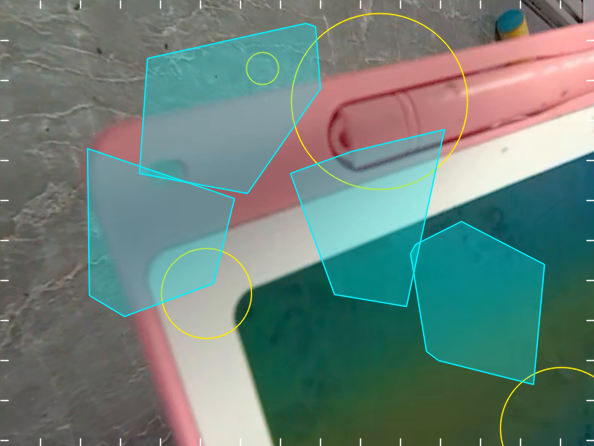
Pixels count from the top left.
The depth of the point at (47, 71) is 23 cm.
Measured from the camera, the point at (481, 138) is 11 cm away.
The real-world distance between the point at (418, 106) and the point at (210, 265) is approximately 4 cm.
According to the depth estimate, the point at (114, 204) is 9 cm from the camera.
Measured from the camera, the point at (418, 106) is 11 cm away.
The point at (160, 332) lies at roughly 9 cm from the camera.
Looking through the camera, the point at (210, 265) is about 9 cm away.
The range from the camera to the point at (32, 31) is 23 cm.
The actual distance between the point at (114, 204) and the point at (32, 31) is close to 16 cm.
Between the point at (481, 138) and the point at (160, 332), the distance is 6 cm.
